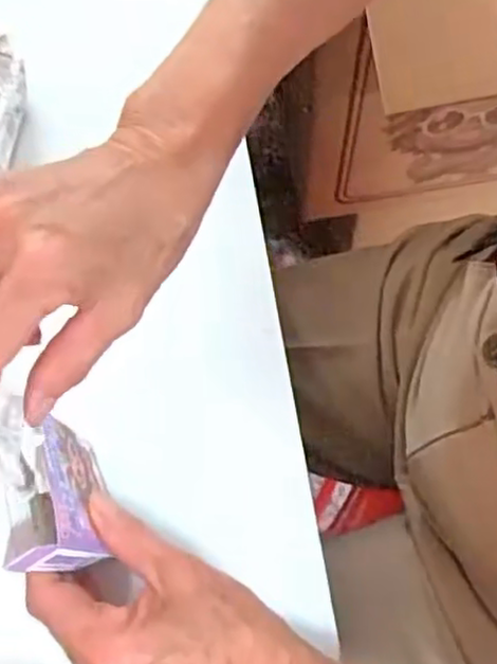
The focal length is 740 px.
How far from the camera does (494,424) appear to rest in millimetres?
378

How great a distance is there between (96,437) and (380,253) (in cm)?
25.3

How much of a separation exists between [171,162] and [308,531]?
0.864ft

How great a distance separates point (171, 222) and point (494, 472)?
21.6 cm

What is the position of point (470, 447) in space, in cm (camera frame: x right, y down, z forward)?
(11.5, 6.0, 39.5)

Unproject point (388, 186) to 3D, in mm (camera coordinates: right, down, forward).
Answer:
(161, -168, 864)

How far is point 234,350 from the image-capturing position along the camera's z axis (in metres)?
0.502

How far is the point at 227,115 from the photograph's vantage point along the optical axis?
0.970 ft

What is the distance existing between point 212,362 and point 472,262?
0.582ft

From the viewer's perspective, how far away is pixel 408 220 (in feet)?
3.267

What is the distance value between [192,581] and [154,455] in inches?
5.85

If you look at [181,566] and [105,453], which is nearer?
[181,566]

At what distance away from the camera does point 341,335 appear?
1.815ft

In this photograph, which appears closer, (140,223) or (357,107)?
(140,223)

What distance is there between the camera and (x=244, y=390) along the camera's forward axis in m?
0.498

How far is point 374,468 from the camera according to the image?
1.843ft

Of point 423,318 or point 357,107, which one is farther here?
point 357,107

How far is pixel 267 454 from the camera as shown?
1.587ft

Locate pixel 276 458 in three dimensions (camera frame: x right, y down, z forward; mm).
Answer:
(18, 81, 484)

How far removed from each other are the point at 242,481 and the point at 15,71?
0.303 metres

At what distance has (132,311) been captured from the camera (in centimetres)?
29.4

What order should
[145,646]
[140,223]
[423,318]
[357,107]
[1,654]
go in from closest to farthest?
[140,223], [145,646], [1,654], [423,318], [357,107]

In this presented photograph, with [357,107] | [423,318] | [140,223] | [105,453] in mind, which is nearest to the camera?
[140,223]
